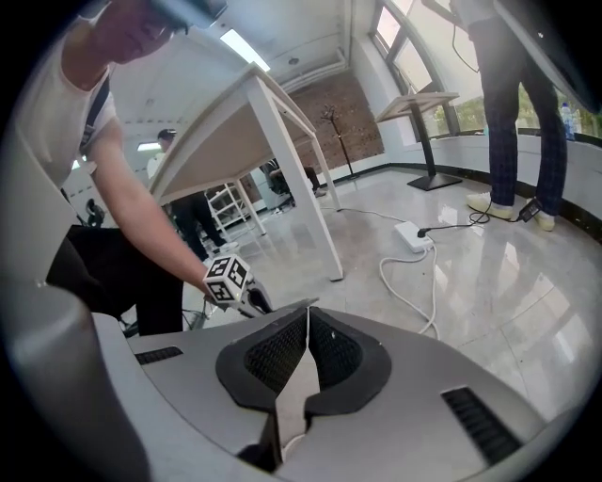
Prompt: Depth check: which is nearer the camera, point <359, 208> or point <294, 279>?
Response: Point <294, 279>.

Prompt: Depth check: which is nearer the camera, point <274, 186> or point <310, 269>?
Response: Point <310, 269>.

Prompt: Depth check: which is nearer the camera, point <403, 163> or point <248, 261>?
Response: Point <248, 261>.

Prompt: How far does the camera sit from point <356, 150>? Measure in millimeters. A rough figure will do.
Response: 2723 mm.

Prompt: If I drew a straight line from point <294, 279> to point <403, 163>, how long would it be? Measure in millimeters. A rough figure will do.
Response: 2701 mm.

Prompt: From point <359, 208>, how far is point <248, 261>? Measure in millimeters. A rough figure will do.
Response: 965 mm.

